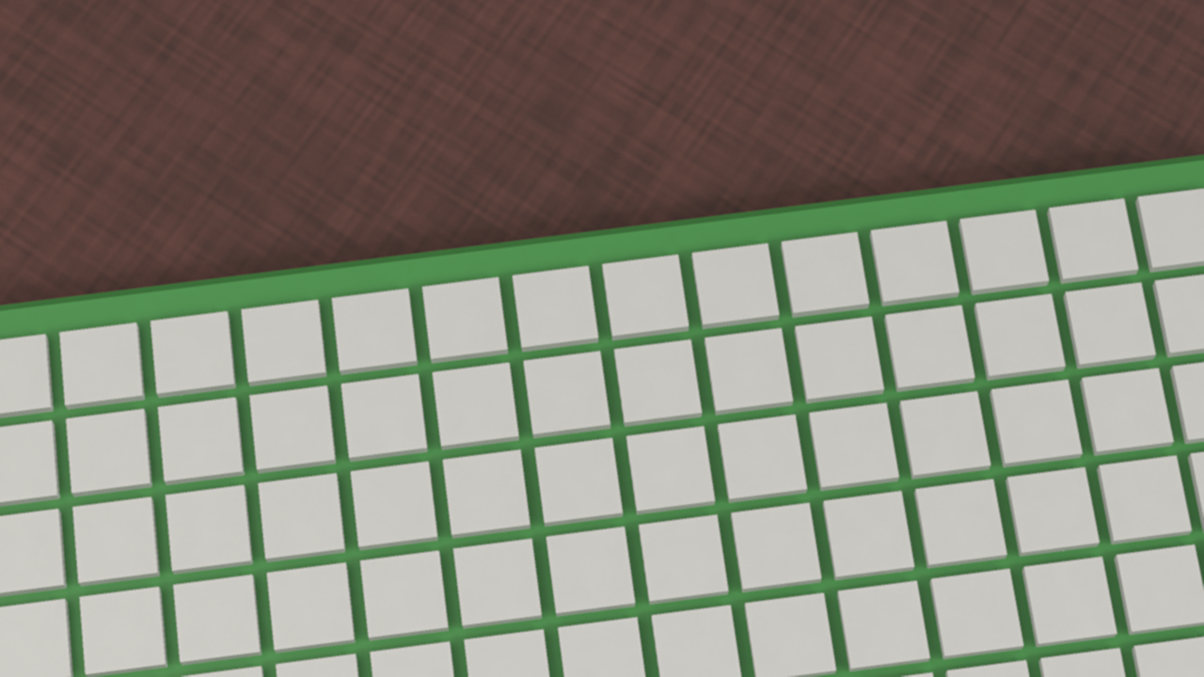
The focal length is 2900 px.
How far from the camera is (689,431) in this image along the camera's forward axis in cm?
59.6

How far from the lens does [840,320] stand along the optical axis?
0.607 metres

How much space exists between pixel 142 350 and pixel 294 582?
0.061 metres

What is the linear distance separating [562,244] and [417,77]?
2.30 inches

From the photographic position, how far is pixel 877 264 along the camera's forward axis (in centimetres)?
60.8

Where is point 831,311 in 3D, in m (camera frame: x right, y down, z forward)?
(0.048, -0.006, 0.607)

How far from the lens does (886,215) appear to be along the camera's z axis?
61.4cm

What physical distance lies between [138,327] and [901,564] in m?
0.166

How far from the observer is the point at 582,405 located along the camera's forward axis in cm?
59.8

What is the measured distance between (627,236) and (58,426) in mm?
125

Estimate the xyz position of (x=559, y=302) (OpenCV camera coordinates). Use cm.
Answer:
(-0.9, -0.8, 60.5)

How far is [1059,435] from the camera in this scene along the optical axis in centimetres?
59.5

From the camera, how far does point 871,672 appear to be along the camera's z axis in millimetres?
583

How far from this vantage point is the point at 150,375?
604 millimetres

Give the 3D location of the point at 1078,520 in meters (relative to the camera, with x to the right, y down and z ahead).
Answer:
(0.097, 0.037, 0.590)

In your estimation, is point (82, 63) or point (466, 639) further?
point (82, 63)

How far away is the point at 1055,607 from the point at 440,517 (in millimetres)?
126

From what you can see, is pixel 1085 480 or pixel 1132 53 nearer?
pixel 1085 480

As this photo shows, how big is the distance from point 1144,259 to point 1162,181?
0.018 m

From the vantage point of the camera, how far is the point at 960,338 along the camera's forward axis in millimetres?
602
